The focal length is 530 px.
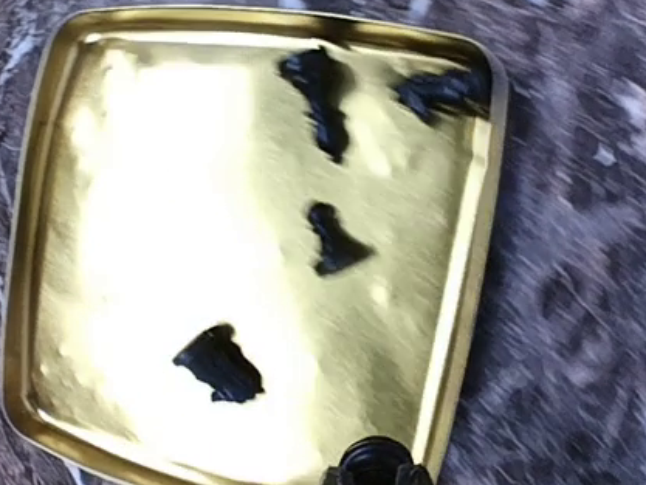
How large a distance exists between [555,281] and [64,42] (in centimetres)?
20.6

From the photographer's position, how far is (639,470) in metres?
0.15

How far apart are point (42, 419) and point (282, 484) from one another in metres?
0.11

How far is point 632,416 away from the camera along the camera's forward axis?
156mm

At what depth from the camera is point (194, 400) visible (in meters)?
0.19

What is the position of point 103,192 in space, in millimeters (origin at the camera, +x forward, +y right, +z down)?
(193, -85, -18)

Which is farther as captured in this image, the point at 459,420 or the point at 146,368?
the point at 146,368

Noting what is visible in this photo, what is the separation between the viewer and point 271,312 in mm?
181

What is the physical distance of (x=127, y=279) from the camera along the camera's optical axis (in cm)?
19.2

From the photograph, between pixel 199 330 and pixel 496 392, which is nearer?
pixel 496 392

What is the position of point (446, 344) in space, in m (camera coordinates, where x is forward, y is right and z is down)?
(0.167, 0.040, 0.033)

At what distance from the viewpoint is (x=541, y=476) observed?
0.536 ft

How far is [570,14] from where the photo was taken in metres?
0.16

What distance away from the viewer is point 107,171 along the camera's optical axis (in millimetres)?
192

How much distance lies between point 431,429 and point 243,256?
0.282 ft

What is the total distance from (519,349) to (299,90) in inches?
4.37

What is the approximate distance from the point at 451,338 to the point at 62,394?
6.23 inches

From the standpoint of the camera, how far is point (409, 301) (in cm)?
17.0

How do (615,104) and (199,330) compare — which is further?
(199,330)

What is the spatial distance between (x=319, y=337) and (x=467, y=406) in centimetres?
5.5

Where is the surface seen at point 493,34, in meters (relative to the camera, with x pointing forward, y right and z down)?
(0.163, 0.057, -0.070)
